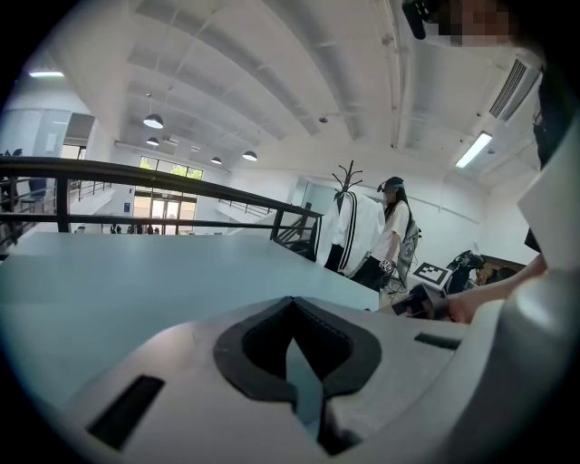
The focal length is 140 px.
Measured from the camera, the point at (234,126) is 4.21m away.
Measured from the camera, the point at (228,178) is 6.61m away.
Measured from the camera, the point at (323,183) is 4.72m away.
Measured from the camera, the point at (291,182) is 4.85m away.
